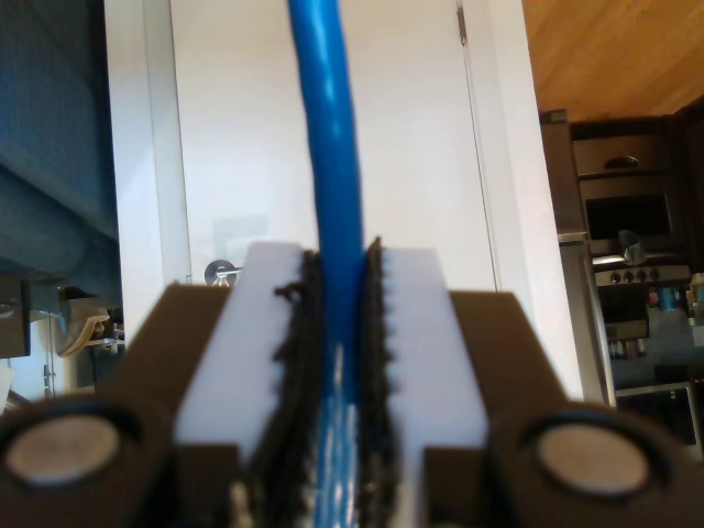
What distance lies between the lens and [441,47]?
66.92 inches

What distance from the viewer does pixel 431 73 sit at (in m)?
1.68

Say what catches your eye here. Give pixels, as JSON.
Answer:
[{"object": "bright-blue cable", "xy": [331, 132]}]

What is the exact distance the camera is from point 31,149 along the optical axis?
1098 mm

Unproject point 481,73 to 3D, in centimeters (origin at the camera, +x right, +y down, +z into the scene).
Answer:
(30.7, -47.9, 170.7)

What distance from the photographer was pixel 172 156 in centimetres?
154.8

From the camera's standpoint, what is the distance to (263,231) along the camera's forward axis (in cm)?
155.5

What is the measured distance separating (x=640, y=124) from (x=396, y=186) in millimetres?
2553

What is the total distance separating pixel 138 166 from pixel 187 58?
294 millimetres

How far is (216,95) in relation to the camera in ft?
5.23

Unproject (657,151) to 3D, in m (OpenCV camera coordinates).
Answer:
(1.595, -0.593, 3.624)

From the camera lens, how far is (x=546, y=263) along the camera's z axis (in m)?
1.64

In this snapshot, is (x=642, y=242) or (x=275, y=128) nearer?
(x=275, y=128)

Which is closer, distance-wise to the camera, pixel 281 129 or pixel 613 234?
pixel 281 129

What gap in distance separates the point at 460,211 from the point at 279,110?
0.50m

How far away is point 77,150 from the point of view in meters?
1.29

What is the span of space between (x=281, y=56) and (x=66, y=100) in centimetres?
55.4
